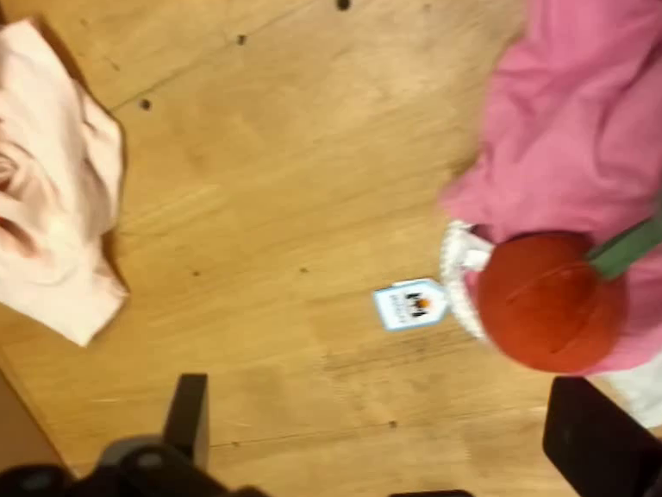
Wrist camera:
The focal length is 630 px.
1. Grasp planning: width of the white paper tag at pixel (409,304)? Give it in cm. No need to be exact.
About 5 cm across.
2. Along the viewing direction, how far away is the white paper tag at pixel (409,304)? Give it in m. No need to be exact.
About 0.45 m from the camera.
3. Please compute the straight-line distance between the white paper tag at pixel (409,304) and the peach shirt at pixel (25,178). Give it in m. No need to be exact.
About 0.30 m, straight-line.
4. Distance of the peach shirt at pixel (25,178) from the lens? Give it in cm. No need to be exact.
Roughly 47 cm.
